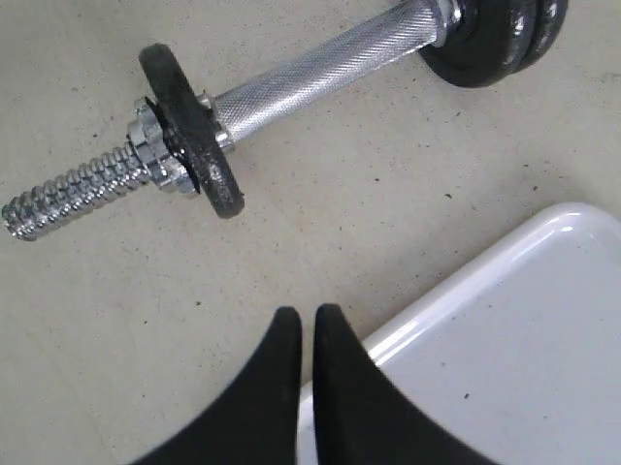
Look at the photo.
If I drew a straight line from the spot at (567,206) to the spot at (288,385), how long would it be, in centimetres? Number only.

24.4

whether the spot at (127,94) is farther from the viewer than the spot at (190,177)

yes

Which object has the greater depth, the spot at (288,385) or the spot at (578,147)?

spot at (578,147)

